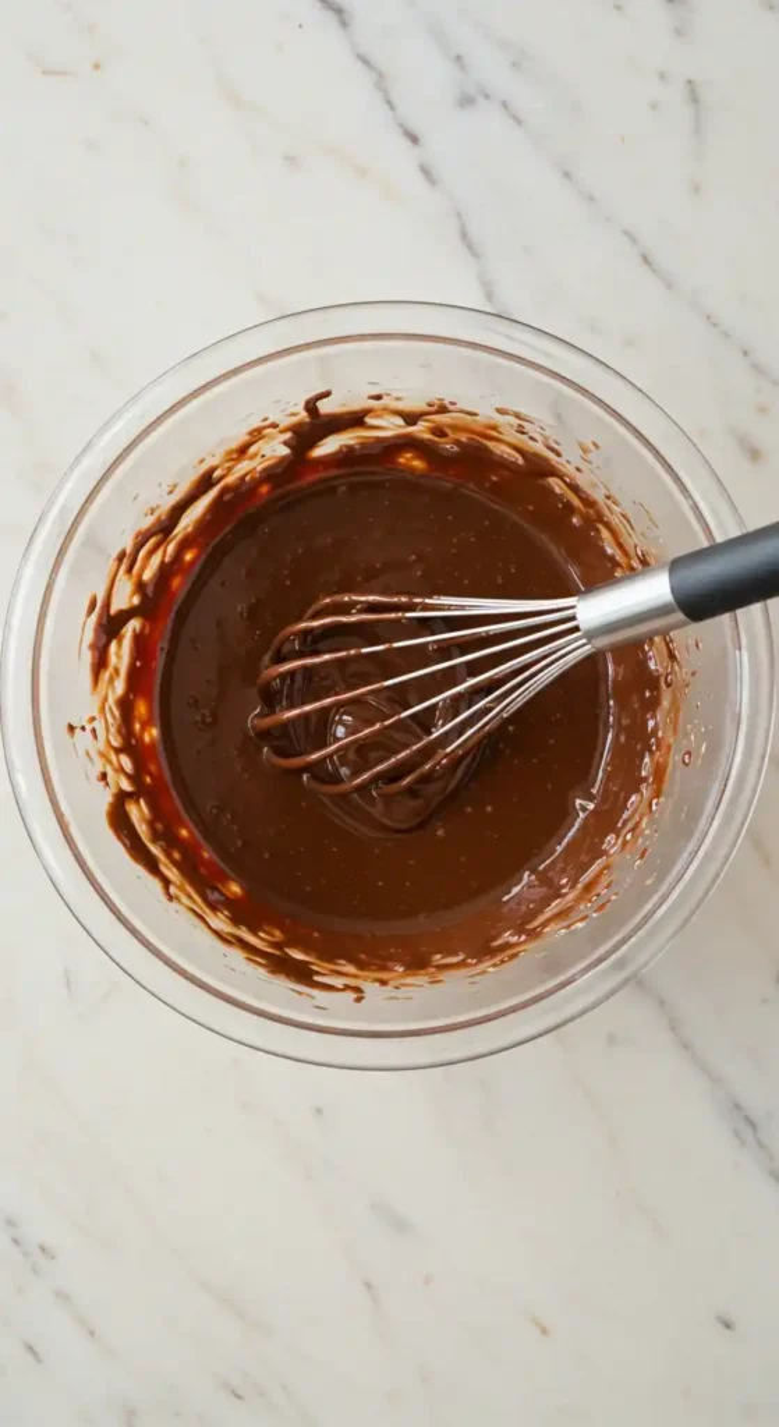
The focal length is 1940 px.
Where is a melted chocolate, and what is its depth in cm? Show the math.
Position in the image: (369, 839)
Edges: (318, 399), (417, 972)
Apparent size = √((417 − 318)² + (972 − 399)²) = 581 px
Real size ≈ 18.0 cm
Depth = focal length × real size / apparent size = 1940 × 18.0 / 581 = 60.1 cm
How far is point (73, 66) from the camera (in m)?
0.60
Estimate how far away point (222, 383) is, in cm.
57.1
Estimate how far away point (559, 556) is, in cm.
60.4
